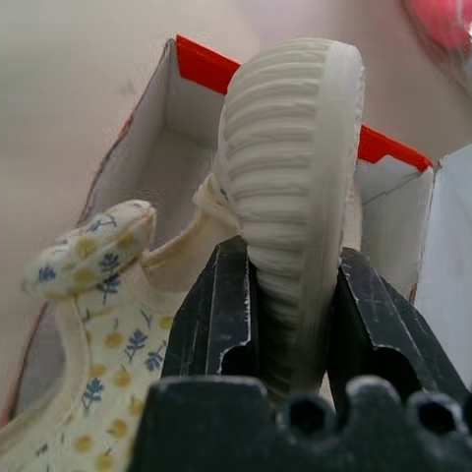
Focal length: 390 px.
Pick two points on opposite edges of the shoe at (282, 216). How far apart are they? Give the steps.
Actual size ≈ 2.2 cm
Opposite edges: (232, 210), (343, 225)
Size in the image = √((343 − 232)² + (225 − 210)²) = 112 px
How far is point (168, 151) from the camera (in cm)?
22.7
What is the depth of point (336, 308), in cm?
6.9
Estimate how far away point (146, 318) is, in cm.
11.8
